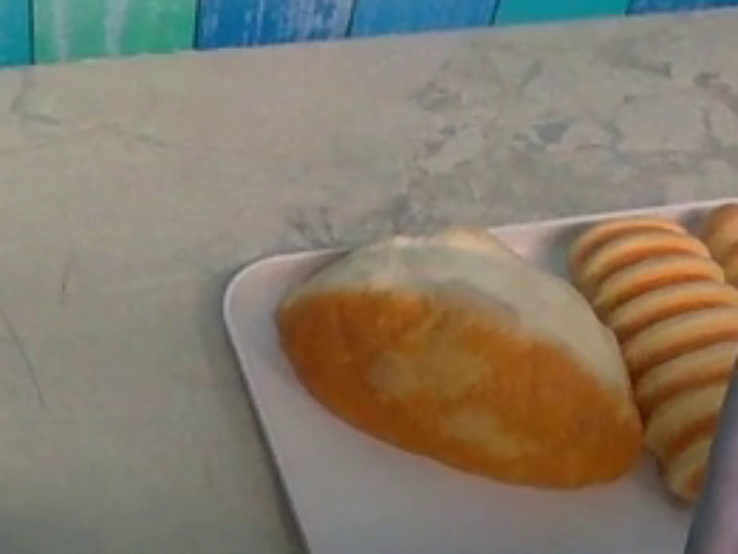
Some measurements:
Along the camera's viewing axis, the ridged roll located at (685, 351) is 47.4 centimeters out.
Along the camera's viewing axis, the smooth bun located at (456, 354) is 42.4 centimeters out.
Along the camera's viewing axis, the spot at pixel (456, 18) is 70.3 centimeters out.
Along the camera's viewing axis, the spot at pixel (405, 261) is 45.0 centimeters out.
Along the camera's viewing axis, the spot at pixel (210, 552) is 40.2 centimeters out.
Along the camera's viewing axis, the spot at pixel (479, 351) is 42.4 centimeters out.
